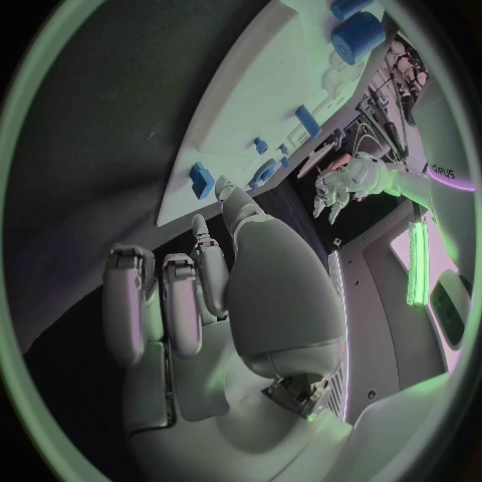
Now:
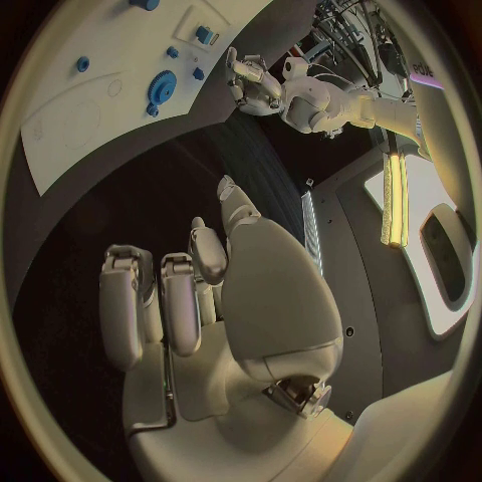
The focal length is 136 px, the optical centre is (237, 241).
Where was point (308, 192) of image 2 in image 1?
[335, 252]
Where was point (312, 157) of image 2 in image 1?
[341, 217]
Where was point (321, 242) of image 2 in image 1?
[348, 304]
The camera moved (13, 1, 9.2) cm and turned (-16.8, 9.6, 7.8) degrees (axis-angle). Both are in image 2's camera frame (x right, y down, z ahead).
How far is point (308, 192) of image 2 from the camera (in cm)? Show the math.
Same point in image 1: (335, 252)
Lens distortion: too large to triangulate
Depth ≈ 268.9 cm
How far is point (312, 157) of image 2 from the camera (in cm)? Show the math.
Same point in image 1: (341, 217)
Lens distortion: too large to triangulate
Depth ≈ 236.1 cm
